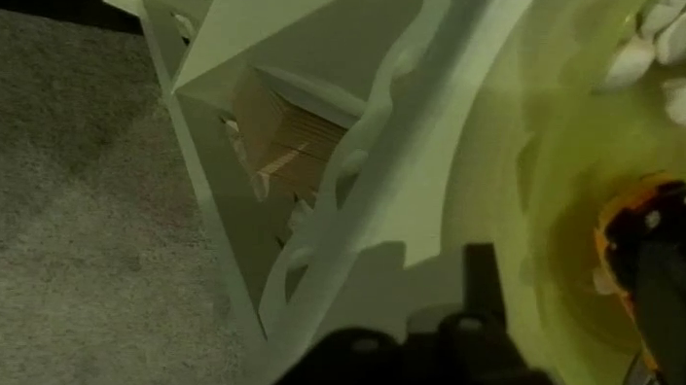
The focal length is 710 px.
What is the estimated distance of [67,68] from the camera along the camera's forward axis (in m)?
1.31

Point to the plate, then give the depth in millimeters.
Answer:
(575, 104), 170 millimeters

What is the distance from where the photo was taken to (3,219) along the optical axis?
1402mm

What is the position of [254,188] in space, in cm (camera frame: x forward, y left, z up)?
(39.8, 4.7, 0.2)

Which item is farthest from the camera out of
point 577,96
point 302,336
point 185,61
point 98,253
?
point 98,253

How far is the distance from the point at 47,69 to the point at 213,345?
0.68 metres

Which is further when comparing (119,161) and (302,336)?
(119,161)

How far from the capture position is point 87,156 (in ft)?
4.53

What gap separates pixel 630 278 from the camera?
0.574 feet

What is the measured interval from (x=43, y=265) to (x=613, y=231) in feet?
4.73

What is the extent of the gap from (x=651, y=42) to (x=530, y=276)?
68mm

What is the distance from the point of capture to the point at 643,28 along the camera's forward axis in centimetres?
16.1

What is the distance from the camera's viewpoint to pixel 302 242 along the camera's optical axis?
0.26m

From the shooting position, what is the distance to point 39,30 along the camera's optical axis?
1.28 m

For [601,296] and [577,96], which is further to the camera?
[601,296]

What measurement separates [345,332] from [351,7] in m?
0.42

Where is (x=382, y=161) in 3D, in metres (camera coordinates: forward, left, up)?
(0.180, -0.010, 0.008)

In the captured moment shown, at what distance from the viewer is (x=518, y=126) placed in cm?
17.3
